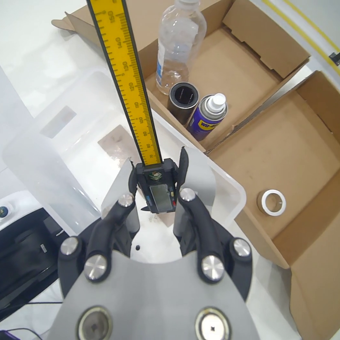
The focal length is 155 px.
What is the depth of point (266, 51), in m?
0.325
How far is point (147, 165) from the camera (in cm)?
12.1
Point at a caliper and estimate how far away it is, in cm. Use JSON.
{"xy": [131, 90], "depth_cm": 8.5}
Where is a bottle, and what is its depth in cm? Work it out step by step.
Pixel: (177, 48)
Edges: (158, 45), (198, 49)
Span in the image = √((198 - 158)² + (49 - 45)²) = 40 px
Real span ≈ 6.0 cm
Depth = focal length × real span / span in the image = 155 × 6.0 / 40 = 23.2 cm
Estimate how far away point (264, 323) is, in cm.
25.4
